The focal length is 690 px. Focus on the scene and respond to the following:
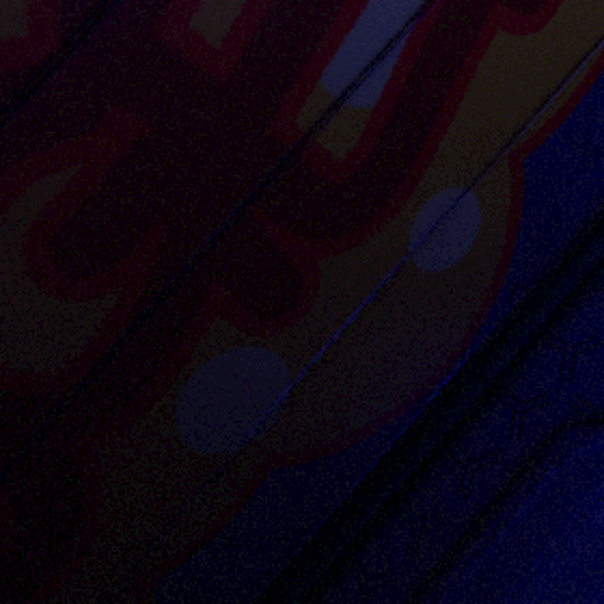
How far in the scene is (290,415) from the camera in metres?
3.35

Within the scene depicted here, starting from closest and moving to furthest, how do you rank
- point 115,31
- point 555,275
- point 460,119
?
point 115,31
point 460,119
point 555,275

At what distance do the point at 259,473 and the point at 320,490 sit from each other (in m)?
0.45

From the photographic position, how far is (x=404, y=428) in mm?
3849

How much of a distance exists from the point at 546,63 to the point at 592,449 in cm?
181

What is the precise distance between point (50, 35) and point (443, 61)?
5.16ft

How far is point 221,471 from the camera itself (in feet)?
10.8

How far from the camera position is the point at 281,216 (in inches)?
110

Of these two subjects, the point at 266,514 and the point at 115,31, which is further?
the point at 266,514

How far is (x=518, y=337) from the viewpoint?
3804 mm

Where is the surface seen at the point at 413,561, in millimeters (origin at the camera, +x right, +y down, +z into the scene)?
(573, 1319, 3639)

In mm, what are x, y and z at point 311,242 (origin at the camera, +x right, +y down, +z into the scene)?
(44, -259, 2930)

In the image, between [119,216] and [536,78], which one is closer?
[119,216]

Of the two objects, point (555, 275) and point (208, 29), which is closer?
point (208, 29)

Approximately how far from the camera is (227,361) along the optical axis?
3008 millimetres

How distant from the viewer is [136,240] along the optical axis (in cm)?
253

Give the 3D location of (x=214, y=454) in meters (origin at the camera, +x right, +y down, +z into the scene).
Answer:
(-0.40, 0.68, 3.23)

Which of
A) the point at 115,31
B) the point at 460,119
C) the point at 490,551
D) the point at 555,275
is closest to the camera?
the point at 115,31

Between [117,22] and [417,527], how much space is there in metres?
2.86

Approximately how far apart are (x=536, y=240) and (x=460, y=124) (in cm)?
96

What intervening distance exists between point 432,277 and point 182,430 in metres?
1.39

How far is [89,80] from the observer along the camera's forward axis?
7.16 ft

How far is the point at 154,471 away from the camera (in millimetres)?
3094
